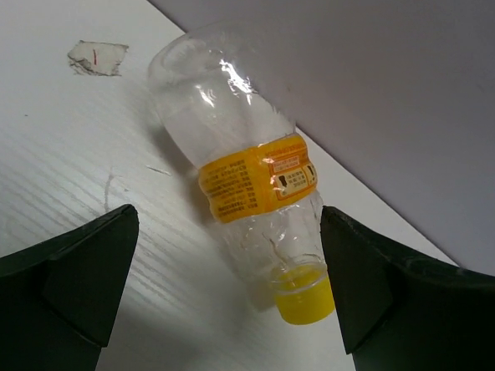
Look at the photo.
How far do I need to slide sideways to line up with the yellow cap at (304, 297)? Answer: Right 3.7 cm.
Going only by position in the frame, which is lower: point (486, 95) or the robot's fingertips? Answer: The robot's fingertips.
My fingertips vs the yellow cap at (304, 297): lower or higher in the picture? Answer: Higher.
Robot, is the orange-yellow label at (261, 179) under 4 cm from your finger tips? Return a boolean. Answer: True
